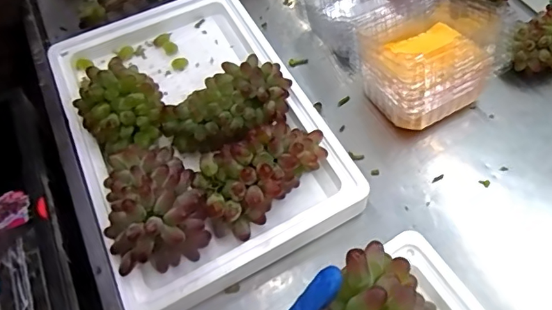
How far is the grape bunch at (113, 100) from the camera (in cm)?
60.7
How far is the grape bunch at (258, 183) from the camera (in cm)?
55.7
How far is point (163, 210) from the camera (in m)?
0.472
